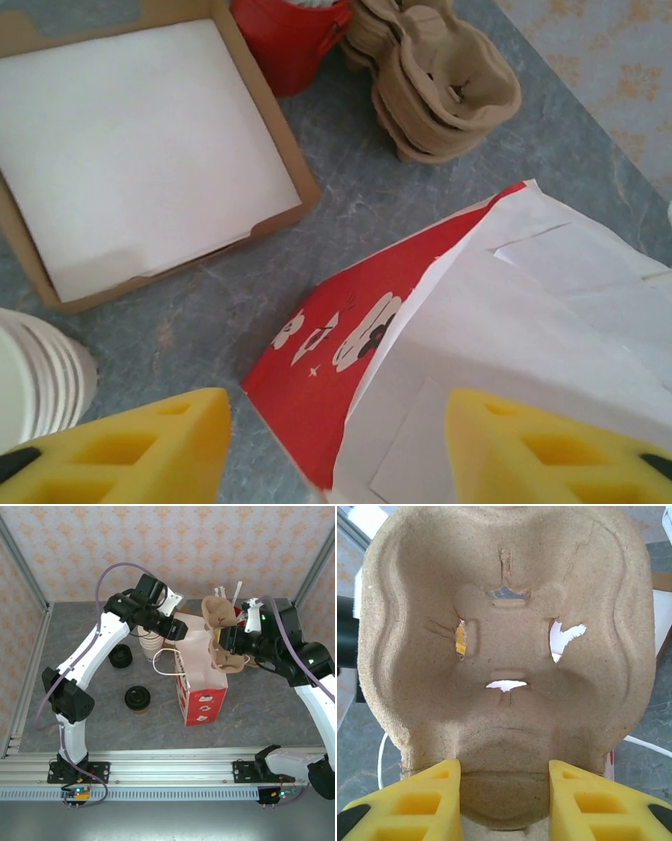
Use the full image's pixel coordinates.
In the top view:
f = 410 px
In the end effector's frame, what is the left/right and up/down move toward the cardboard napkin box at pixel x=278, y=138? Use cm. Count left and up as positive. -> 5.1, 0.6
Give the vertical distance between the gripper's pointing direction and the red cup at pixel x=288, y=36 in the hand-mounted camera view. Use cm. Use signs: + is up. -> 8.5
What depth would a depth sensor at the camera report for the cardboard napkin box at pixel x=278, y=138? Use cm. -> 35.6
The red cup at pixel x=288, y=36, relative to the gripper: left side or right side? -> left
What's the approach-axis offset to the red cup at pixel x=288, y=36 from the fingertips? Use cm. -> 29.6
